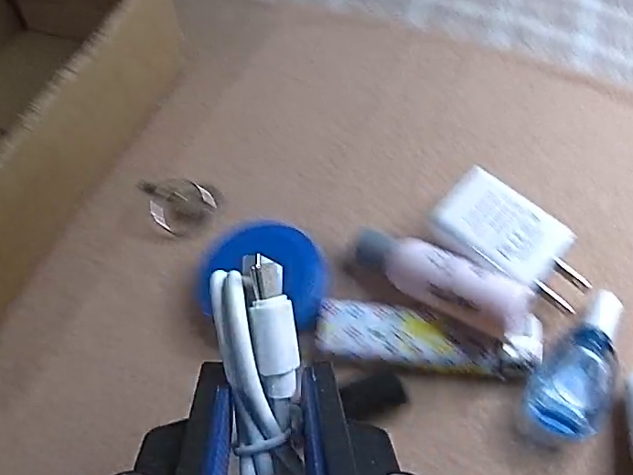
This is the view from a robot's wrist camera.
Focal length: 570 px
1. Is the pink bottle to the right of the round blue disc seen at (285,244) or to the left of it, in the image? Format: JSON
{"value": "right"}
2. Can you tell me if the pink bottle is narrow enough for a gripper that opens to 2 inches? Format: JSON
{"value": true}
